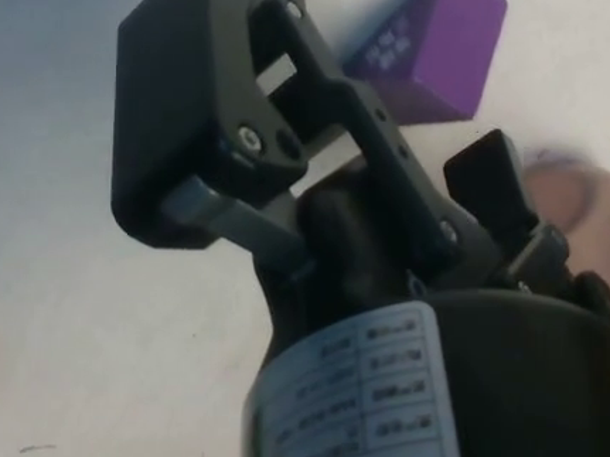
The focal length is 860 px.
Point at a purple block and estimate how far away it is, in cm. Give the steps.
Pixel: (426, 61)
Endpoints: (397, 10), (483, 90)
Size in the image = √((483 − 397)² + (90 − 10)²) = 117 px
Actual size ≈ 3.6 cm
Depth = focal length × actual size / size in the image = 860 × 3.6 / 117 = 26.5 cm
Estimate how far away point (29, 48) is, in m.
0.256
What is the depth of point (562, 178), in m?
0.310
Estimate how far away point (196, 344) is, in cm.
35.4
